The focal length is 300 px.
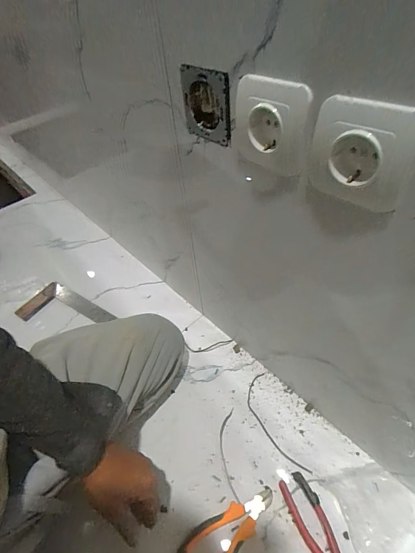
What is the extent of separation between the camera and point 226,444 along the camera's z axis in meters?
0.538

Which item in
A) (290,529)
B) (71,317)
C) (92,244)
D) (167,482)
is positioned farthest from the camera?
(92,244)

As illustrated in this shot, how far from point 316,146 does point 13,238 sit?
1.056 metres

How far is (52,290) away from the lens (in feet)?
2.655

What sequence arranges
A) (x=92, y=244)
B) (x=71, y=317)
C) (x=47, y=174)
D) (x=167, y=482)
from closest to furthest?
1. (x=167, y=482)
2. (x=71, y=317)
3. (x=92, y=244)
4. (x=47, y=174)

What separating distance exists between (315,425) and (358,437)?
0.071 metres

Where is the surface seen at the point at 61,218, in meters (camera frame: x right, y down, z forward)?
(-0.515, -0.204, 1.060)

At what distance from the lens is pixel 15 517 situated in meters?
0.309

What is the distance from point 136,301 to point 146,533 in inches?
18.60

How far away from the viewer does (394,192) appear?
0.764 feet

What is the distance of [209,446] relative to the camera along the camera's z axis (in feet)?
1.771

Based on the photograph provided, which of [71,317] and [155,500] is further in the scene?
[71,317]

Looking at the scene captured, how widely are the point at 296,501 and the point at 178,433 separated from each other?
0.732 feet

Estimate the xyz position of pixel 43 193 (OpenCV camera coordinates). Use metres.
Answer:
(-0.672, -0.340, 1.231)

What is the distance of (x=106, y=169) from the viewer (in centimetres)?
113.3

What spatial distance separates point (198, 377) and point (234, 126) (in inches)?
19.02

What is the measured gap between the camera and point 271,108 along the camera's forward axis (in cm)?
27.0

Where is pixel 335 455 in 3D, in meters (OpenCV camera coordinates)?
(0.218, 0.304, 0.512)

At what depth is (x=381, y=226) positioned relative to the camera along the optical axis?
260 mm

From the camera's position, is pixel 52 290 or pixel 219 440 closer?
pixel 219 440

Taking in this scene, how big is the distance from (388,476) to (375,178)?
498 mm

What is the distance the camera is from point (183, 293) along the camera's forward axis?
774mm

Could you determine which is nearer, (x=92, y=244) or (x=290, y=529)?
(x=290, y=529)
